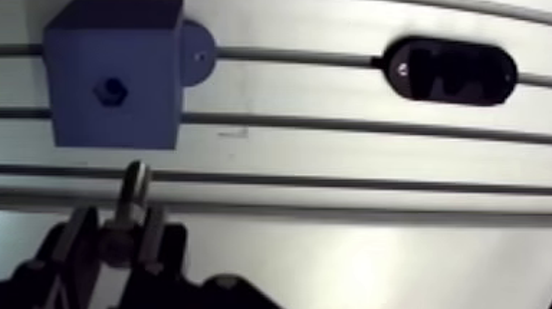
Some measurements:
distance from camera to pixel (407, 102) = 40 cm
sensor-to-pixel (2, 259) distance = 43 cm
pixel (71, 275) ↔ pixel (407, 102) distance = 31 cm
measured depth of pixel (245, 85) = 38 cm
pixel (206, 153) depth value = 40 cm
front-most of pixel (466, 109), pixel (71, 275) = Pixel (71, 275)
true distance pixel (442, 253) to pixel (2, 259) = 38 cm
